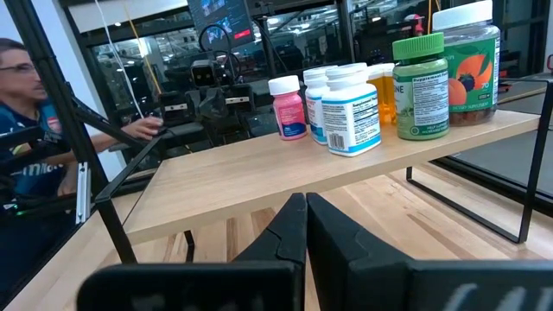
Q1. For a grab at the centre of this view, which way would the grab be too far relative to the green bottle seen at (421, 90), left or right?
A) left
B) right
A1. A)

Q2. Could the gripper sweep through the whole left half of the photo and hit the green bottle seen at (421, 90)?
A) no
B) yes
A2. A)

